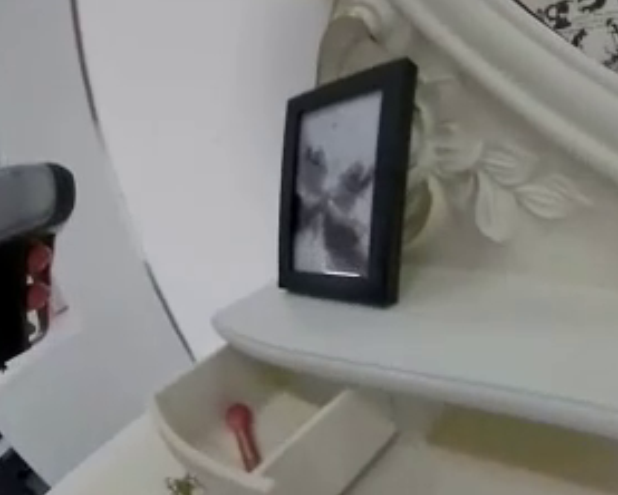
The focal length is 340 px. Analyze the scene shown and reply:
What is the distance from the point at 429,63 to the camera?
0.217 metres

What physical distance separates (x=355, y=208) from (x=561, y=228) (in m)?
0.134

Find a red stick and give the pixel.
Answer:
(242, 431)

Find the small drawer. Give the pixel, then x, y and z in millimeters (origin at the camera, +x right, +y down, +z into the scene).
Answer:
(279, 451), at (-18, 92, 141)

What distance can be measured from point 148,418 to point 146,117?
0.584 metres

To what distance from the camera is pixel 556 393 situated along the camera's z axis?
0.096 m

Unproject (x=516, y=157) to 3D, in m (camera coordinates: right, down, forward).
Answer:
(0.122, -0.064, 0.191)

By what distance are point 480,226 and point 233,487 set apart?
0.218 meters

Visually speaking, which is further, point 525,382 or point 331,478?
point 331,478

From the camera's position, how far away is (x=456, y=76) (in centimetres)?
20.5

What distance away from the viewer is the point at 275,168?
1.506 ft

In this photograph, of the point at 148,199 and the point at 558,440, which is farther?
the point at 148,199

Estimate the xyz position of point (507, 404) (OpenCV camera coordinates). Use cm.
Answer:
(7.7, 5.8, 10.6)

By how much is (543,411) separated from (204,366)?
24.4 centimetres

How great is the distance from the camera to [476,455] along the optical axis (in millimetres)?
168

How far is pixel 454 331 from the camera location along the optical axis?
16.2cm

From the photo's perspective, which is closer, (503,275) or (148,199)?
(503,275)

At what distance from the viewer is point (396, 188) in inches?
8.22

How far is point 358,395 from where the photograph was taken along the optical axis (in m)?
0.173
